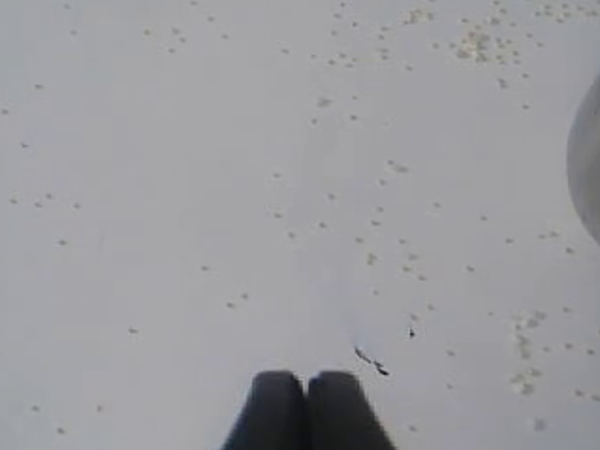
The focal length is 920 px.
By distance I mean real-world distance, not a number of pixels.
The direct distance between the point at (595, 25) and the point at (508, 364) works out to one hundred thirty-one millimetres.
As for the point at (570, 185) and the point at (200, 151), the farther away is the point at (200, 151).
The point at (356, 87) appears at a camera distance of three hundred forty-six millimetres.
The depth of the point at (508, 364) is three hundred seven millimetres.
The distance from the camera to the point at (311, 281) is three hundred twenty-three millimetres.
Going straight from the point at (200, 151) to the point at (356, 87) covers sixty-three millimetres.
From the look of it, the point at (595, 25) is three hundred forty-two millimetres from the camera.
The actual distance between the point at (311, 281) and the point at (555, 194) is close to ninety millimetres.
